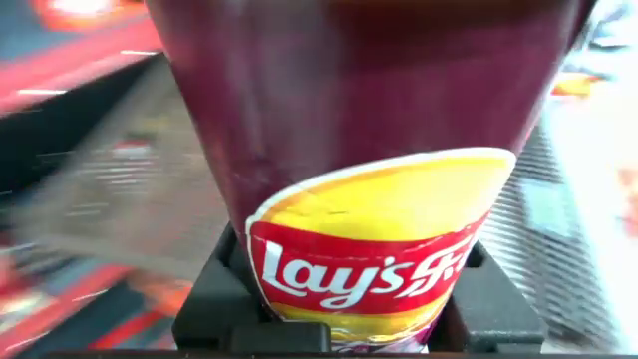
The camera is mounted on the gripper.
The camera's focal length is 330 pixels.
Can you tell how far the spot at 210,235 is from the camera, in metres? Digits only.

0.389

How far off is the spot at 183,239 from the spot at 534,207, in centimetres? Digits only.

45.3

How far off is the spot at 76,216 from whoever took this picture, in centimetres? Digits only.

37.4

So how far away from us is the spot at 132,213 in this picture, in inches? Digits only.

15.6

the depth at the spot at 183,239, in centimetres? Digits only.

38.6

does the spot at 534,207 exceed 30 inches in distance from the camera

No.

